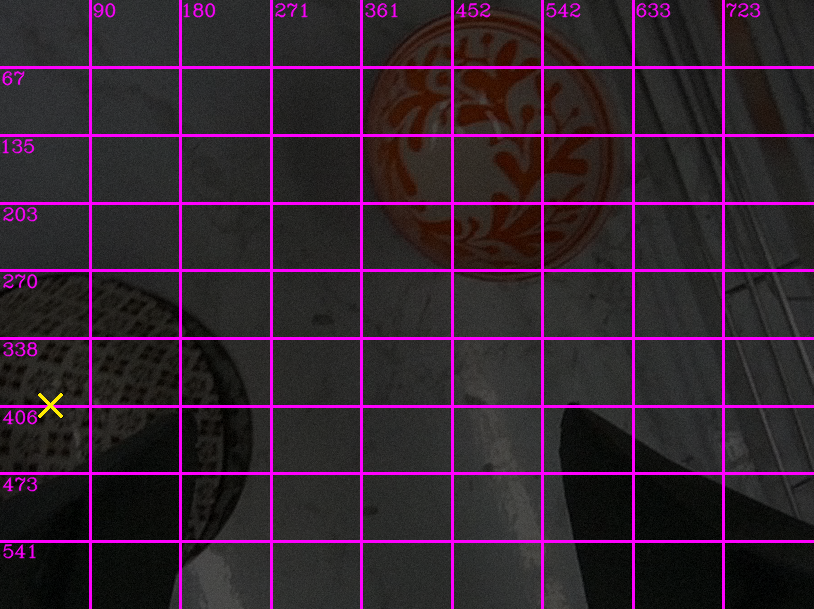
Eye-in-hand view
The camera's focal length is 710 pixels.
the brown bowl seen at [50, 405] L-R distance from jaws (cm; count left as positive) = 12.9
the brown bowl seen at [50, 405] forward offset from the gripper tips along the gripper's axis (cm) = 7.4
